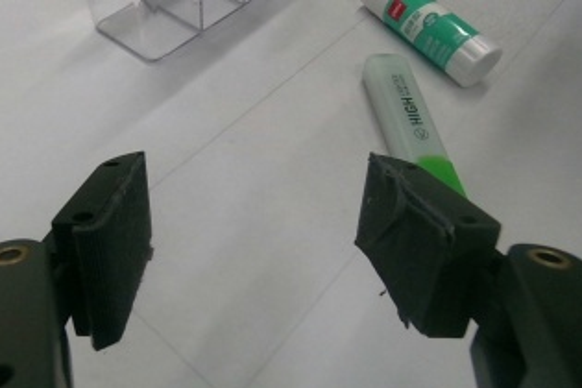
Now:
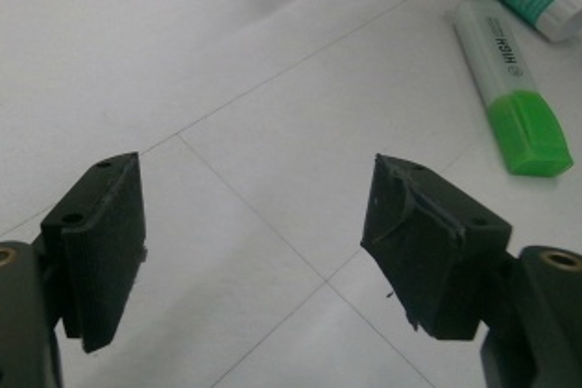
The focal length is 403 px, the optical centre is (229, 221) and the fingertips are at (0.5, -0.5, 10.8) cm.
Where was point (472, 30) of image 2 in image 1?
[379, 88]
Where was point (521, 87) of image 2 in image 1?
[429, 152]
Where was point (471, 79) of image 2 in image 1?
[384, 139]
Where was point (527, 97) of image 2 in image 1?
[435, 162]
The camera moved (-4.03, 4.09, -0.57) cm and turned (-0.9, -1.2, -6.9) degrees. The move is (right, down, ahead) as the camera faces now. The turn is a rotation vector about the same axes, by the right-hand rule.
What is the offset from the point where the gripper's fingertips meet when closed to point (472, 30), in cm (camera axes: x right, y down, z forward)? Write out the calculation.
In image 1: (379, 88)
Lens distortion: small
Corrected for the turn = (379, 88) rotated by (0.9, 1.2, 6.9) degrees = (405, 100)
Parallax in y = 100 - 30 = 70 px
Pixels from centre = 100 - 221 = -121 px
Depth = (focal length * move down - pixels from centre * move ahead) / parallax = (403 * 4.09 - (-121) * (-0.57)) / 70 = (1648.27 - 68.97) / 70 = 1579.3 / 70 = 22.6 cm
Right of the camera ~ 13.8 cm
Down from the camera ~ -10.9 cm
Offset = (right, down, depth) - fingertips = (13.8, -10.9, 22.6) - (0.5, -0.5, 10.8) = (13.3, -10.4, 11.8) cm
Would closing now pinch that exact spot? no
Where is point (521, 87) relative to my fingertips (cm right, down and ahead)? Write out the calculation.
In image 1: (429, 152)
Lens distortion: small
Corrected for the turn = (429, 152) rotated by (0.9, 1.2, 6.9) degrees = (447, 170)
Parallax in y = 170 - 87 = 83 px
Pixels from centre = 170 - 221 = -51 px
Depth = (focal length * move down - pixels from centre * move ahead) / parallax = (403 * 4.09 - (-51) * (-0.57)) / 83 = (1648.27 - 29.07) / 83 = 1619.2 / 83 = 19.5 cm
Right of the camera ~ 14.4 cm
Down from the camera ~ -6.6 cm
Offset = (right, down, depth) - fingertips = (14.4, -6.6, 19.5) - (0.5, -0.5, 10.8) = (13.9, -6.1, 8.7) cm
Would closing now pinch that exact spot? no
